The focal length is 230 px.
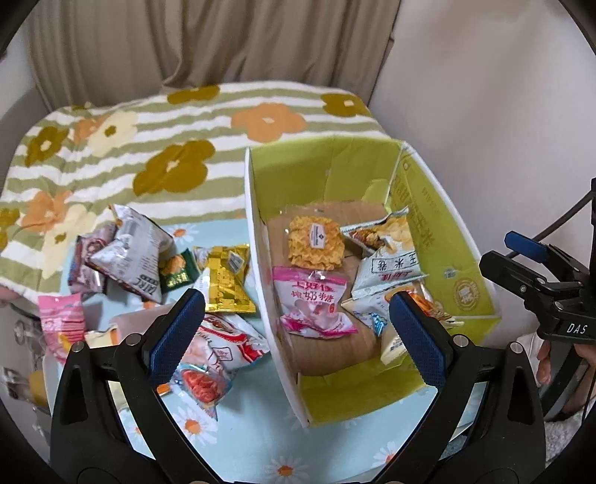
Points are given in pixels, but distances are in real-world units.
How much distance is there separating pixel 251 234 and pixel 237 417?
0.752 ft

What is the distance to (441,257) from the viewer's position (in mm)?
276

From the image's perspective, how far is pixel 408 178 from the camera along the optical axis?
1.074 ft

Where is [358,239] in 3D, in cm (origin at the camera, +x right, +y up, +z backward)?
(8.1, -1.4, -29.9)

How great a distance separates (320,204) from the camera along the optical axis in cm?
38.3

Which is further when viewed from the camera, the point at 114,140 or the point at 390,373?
the point at 114,140

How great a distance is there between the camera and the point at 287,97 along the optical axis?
92.2 centimetres

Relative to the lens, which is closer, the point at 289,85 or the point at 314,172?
the point at 314,172

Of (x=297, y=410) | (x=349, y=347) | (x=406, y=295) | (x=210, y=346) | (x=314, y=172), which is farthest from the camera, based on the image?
(x=314, y=172)

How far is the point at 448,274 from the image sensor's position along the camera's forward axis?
263 millimetres

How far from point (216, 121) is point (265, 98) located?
0.845 ft

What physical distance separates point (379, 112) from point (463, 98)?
591 mm

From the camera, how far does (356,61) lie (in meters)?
1.01

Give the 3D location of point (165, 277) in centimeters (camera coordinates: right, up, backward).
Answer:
(-18.7, -6.9, -27.9)

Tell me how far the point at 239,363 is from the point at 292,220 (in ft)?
0.74

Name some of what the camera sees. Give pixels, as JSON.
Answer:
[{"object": "daisy-print cloth", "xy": [242, 439]}]

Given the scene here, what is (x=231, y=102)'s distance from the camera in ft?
2.84

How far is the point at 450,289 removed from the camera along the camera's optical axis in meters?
0.26
